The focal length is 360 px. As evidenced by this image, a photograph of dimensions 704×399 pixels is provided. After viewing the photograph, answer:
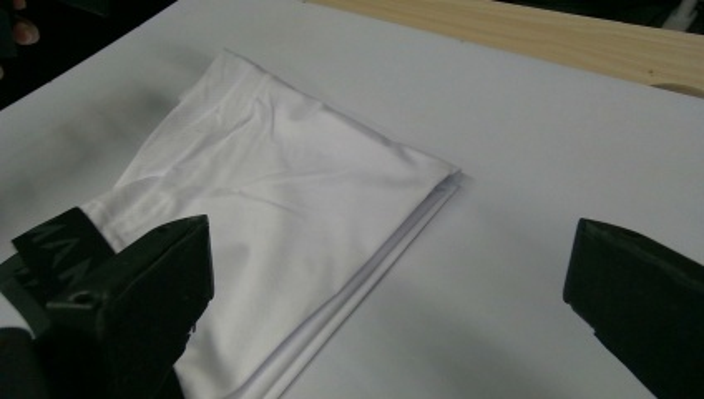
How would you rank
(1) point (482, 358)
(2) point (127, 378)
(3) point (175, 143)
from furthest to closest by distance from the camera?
1. (3) point (175, 143)
2. (1) point (482, 358)
3. (2) point (127, 378)

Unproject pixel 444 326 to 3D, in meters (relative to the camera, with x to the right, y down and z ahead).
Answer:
(0.043, 0.058, 0.165)

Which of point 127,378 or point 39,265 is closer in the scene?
point 127,378

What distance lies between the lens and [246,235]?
0.730ft

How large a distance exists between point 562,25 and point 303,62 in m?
0.229

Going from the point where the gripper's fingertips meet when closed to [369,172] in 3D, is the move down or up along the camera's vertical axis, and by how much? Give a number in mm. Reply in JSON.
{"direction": "up", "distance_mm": 24}

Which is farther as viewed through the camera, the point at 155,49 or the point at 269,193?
the point at 155,49

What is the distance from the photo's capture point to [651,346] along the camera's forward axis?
0.225 ft

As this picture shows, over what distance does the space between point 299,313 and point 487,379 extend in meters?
0.092

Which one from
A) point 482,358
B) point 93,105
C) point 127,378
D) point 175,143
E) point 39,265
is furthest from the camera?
point 93,105

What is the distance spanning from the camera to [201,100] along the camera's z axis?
1.070 feet

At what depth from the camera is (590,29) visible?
30.0 centimetres

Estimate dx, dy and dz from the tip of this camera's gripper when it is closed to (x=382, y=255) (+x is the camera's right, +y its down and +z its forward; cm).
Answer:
(0.8, 2.3, 8.0)

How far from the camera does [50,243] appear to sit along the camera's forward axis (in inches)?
8.06

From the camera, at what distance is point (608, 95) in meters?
0.226

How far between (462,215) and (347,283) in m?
0.072

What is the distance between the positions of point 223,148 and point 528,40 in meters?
0.272

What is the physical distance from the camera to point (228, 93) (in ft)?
1.052

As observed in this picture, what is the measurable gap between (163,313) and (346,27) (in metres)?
0.338

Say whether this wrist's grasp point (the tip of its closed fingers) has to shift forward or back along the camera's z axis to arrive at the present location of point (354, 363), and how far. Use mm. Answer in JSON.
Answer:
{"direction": "forward", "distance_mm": 53}

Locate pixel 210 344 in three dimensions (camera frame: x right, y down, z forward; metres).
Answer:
(-0.073, 0.075, 0.185)

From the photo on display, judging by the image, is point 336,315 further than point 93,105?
No

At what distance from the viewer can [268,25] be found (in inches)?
15.23

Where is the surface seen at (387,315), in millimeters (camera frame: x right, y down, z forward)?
(17, 56, 174)

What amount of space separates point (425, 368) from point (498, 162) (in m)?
0.124

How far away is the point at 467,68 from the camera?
272mm

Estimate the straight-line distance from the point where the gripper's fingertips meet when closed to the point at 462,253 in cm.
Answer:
8.9
